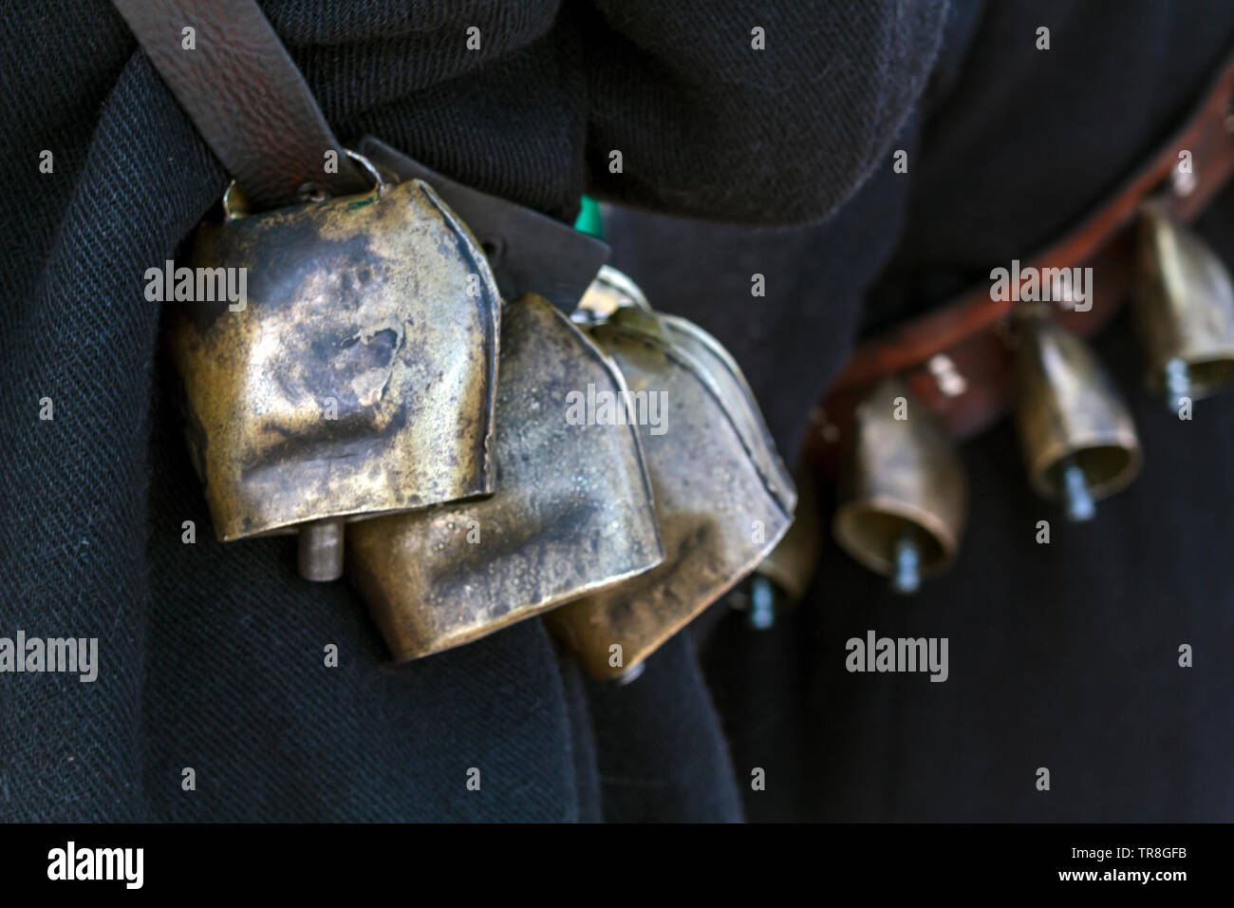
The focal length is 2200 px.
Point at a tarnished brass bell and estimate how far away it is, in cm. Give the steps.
Pixel: (341, 366)
Opposite edges: (267, 533), (415, 180)
Span in the image = √((415 − 267)² + (533 − 180)²) = 383 px
Physical span ≈ 9.3 cm
Distance from the camera = focal length × physical span / span in the image = 2200 × 9.3 / 383 = 53.4 cm
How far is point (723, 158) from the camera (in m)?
0.627
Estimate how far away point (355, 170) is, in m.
0.558
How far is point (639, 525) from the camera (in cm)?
57.2
